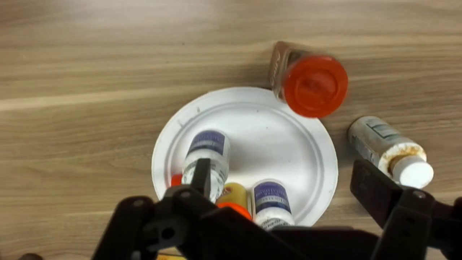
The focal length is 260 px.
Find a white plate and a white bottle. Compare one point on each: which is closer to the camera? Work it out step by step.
White plate: at (283, 151), depth ≈ 31.5 cm
White bottle: at (397, 155), depth ≈ 23.0 cm
Compare the depths: 23.0 < 31.5
Closer: white bottle
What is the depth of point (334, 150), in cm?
29.3
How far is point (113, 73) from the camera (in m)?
0.288
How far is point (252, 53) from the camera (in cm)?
27.5
